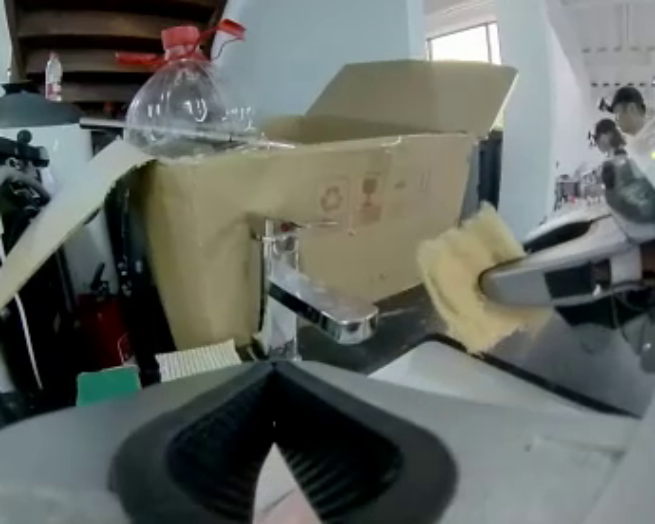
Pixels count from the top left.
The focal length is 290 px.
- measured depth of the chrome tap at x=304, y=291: 24.2 centimeters
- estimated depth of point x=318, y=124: 77.7 centimeters
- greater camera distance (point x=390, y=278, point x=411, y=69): point x=411, y=69
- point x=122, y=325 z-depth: 68.4 centimeters
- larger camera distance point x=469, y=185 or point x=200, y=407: point x=469, y=185
